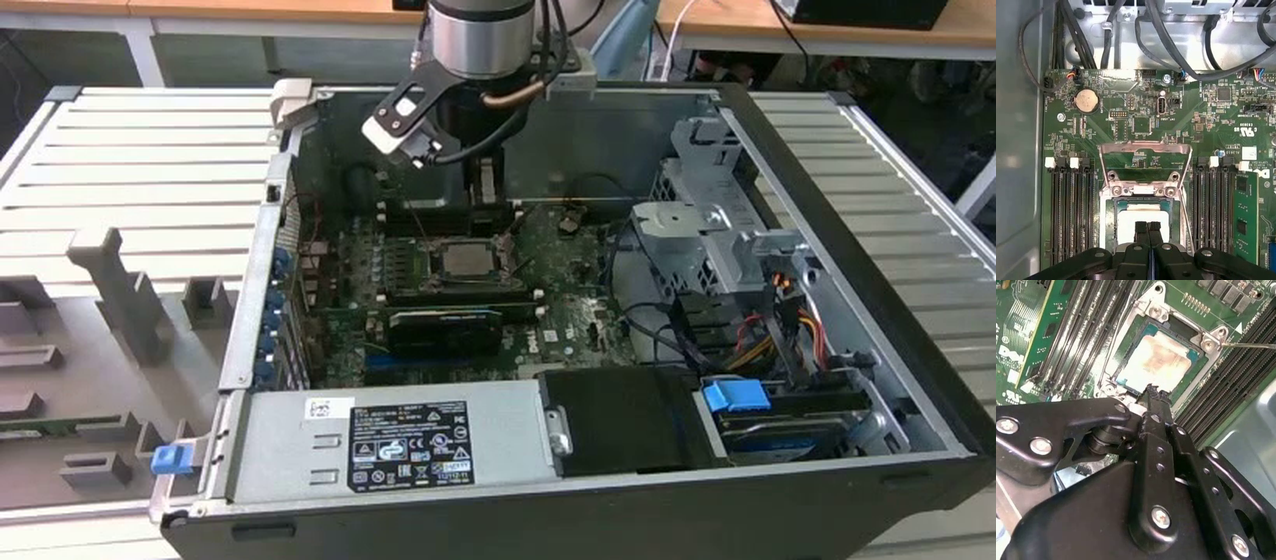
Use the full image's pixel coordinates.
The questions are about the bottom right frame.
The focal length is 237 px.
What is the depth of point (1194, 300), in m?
0.162
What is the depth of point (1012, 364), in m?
0.189
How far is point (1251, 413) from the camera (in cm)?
20.4
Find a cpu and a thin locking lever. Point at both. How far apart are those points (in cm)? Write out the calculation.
Cpu: pixel (1156, 361), depth ≈ 17.8 cm
Thin locking lever: pixel (1263, 346), depth ≈ 16.9 cm
Difference across the image ≈ 7.7 cm
Depth difference = 17.8 - 16.9 = 0.9 cm
Total distance = √(difference across the image² + depth difference²) = √(7.7² + 0.9²) = 7.8 cm
